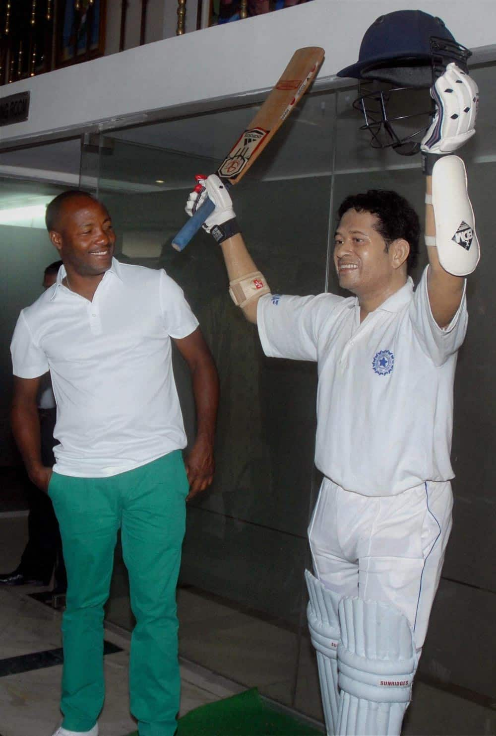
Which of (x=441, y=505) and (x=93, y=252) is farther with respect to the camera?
(x=93, y=252)

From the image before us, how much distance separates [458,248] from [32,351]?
1283mm

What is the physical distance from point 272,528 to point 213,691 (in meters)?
0.61

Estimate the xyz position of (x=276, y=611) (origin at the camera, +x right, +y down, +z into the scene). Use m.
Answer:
(0.10, 0.82, 2.75)

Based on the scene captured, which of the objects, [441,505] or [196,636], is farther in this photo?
[196,636]

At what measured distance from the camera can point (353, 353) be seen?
1.88 m

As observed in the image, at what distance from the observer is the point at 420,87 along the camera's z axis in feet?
6.70

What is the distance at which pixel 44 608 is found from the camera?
11.6 feet

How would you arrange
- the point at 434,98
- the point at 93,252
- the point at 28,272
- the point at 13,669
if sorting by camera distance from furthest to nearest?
the point at 28,272 > the point at 13,669 > the point at 93,252 > the point at 434,98

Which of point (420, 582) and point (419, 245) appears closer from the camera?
point (420, 582)

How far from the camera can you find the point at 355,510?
5.98ft

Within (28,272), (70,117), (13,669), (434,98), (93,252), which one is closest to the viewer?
(434,98)

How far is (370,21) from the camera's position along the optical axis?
233 centimetres

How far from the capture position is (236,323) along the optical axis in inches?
116

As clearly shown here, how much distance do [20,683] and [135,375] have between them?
128 cm

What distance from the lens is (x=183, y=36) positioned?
9.66ft

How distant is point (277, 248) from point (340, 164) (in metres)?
0.37

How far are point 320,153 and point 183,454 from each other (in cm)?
129

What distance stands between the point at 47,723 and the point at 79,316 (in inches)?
50.4

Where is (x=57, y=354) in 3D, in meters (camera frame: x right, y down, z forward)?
(-0.53, -0.04, 2.29)

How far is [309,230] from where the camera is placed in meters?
2.64

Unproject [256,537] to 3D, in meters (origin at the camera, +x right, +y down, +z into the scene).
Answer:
(0.03, 0.59, 2.85)

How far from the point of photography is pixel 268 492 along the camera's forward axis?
279cm
